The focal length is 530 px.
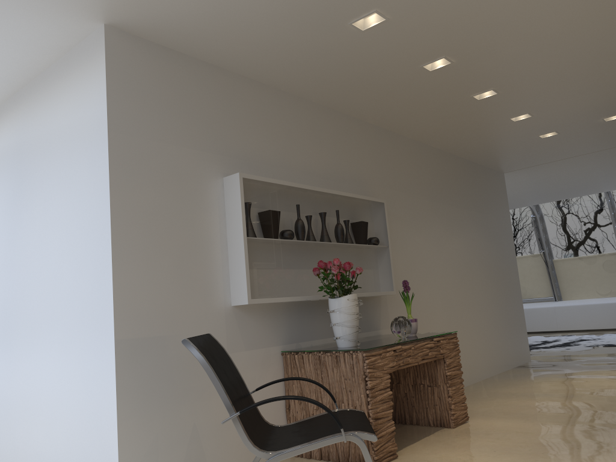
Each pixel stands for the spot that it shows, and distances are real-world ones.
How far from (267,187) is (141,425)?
71.4 inches

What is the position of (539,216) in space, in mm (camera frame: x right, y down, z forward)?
(5558, -354, 12819)

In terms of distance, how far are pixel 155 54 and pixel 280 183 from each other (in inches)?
49.5

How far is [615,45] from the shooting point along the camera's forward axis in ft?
13.9

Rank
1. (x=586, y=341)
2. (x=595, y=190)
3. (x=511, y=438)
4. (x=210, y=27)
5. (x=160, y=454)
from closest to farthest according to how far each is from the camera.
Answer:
(x=160, y=454) < (x=210, y=27) < (x=511, y=438) < (x=586, y=341) < (x=595, y=190)

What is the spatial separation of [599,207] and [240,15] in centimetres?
1126

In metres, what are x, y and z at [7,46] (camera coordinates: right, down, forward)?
(-1.96, -1.20, 3.47)

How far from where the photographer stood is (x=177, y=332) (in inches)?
132

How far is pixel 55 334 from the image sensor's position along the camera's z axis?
11.5 feet

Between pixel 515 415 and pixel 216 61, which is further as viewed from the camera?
pixel 515 415

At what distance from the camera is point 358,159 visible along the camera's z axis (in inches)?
207

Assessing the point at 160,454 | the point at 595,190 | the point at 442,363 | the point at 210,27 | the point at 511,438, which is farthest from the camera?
the point at 595,190

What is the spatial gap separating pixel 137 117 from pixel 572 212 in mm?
11641

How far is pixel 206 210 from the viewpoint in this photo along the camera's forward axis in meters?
3.69

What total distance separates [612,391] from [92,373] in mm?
4785

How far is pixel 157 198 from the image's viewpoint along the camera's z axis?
3.40 meters

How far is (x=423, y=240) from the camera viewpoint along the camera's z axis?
601 centimetres

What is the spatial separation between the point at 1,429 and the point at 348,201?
3246 mm

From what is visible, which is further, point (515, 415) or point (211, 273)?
point (515, 415)

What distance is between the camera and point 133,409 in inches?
120

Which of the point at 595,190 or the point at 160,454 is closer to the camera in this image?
the point at 160,454

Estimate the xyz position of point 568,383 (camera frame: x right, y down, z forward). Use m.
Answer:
(2.86, 1.68, 5.86)

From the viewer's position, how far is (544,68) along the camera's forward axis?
4554mm
